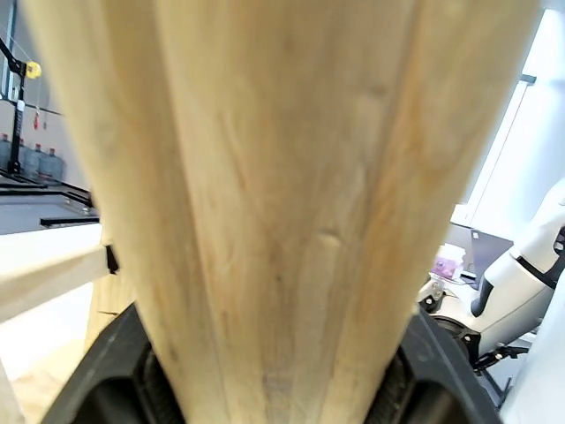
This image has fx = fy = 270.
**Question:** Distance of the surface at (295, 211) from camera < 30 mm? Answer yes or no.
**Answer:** no

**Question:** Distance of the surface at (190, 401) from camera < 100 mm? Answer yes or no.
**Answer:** yes

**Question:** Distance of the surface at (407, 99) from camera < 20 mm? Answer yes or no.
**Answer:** no

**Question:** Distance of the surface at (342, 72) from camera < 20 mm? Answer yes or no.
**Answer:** no

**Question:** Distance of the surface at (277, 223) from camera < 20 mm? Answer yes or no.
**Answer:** no

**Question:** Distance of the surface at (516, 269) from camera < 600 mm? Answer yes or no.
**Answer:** yes

